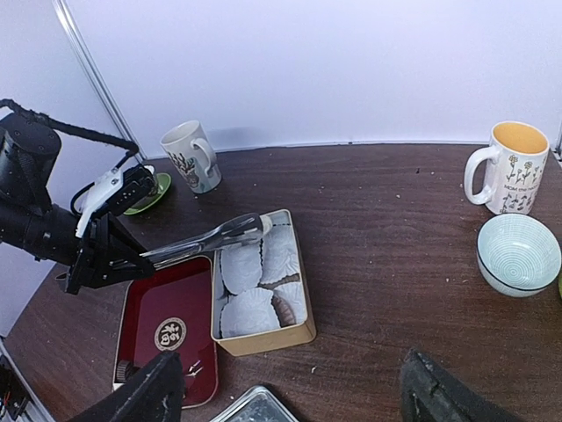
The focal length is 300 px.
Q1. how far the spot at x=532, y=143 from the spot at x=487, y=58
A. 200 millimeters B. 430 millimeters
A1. A.

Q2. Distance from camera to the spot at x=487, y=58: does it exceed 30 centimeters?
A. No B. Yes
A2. B.

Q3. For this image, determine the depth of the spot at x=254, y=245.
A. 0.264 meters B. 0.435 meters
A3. B.

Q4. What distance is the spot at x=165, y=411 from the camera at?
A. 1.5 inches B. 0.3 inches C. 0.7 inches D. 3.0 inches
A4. D.

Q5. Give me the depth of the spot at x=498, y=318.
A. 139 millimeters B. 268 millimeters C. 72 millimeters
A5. B.

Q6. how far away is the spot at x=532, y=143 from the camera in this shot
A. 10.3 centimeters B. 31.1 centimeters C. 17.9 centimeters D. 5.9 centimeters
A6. B.

